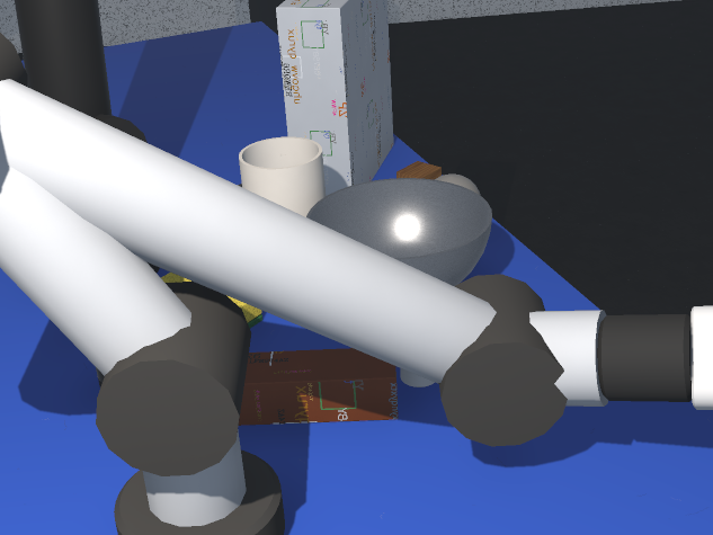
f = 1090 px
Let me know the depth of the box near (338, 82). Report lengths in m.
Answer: 1.050 meters.
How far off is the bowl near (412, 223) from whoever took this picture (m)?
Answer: 1.012 meters.
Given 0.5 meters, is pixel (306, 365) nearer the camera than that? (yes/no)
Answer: No.
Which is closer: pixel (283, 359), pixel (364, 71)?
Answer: Pixel (283, 359).
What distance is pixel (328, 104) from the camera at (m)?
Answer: 1.063 meters.
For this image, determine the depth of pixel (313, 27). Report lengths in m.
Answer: 1.029 meters.
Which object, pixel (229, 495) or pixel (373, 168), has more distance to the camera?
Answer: Pixel (373, 168).
